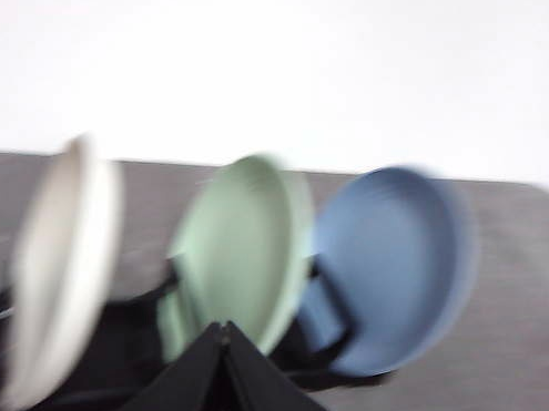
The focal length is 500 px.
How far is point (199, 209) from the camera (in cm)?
49.1
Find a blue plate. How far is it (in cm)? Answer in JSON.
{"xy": [394, 246], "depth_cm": 48.8}
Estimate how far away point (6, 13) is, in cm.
60.4
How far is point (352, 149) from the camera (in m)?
0.884
